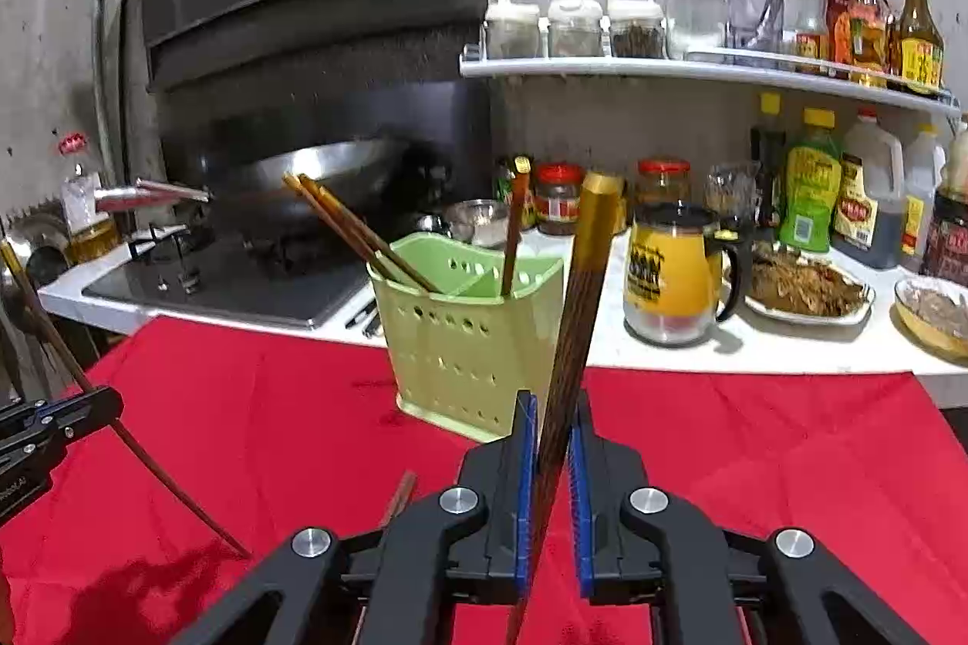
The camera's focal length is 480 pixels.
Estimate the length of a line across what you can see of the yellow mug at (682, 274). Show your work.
Physical size: about 14.3 cm
Opposite edges: (678, 344), (688, 204)
Size in the image = sqrt((688 - 678)^2 + (344 - 204)^2) = 140 px
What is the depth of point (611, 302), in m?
0.577
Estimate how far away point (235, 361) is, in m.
0.447
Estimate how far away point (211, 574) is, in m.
0.219
